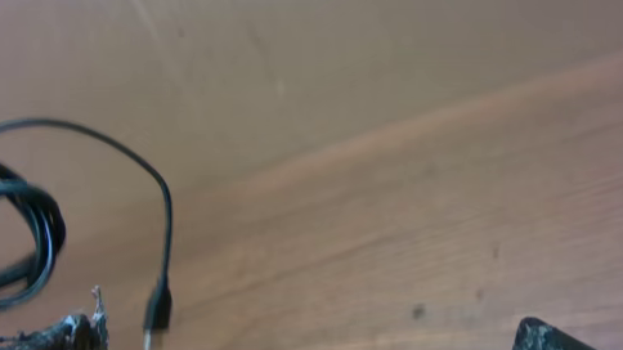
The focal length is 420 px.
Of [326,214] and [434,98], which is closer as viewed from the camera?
[326,214]

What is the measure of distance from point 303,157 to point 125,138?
0.303 meters

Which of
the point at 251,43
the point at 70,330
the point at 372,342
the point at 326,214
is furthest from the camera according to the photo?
the point at 251,43

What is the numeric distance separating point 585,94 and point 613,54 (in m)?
0.103

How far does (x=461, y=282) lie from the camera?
12.56 inches

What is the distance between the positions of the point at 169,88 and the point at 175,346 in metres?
0.395

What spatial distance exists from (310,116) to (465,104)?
21.9cm

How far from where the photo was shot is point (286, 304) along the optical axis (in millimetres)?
380

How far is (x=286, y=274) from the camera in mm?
418

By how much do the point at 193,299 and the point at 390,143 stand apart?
0.315 m

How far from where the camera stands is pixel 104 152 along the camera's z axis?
71.5 cm

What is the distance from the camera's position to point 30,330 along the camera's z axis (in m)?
0.547

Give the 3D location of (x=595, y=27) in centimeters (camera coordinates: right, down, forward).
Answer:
(35.7, -18.5, 52.5)

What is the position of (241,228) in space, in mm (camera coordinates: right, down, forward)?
(-90, 69, 538)

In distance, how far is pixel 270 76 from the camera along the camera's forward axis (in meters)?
0.610

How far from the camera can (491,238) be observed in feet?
1.127

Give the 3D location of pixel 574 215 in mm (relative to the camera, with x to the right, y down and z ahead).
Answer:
(208, 32, 327)

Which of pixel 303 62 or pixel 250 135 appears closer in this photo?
pixel 303 62

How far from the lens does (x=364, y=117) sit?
2.035 ft

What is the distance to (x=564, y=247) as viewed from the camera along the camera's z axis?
30.6 cm

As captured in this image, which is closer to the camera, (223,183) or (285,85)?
(285,85)

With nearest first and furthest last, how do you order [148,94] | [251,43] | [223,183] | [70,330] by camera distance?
[70,330]
[251,43]
[148,94]
[223,183]

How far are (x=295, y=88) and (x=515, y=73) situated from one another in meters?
0.302
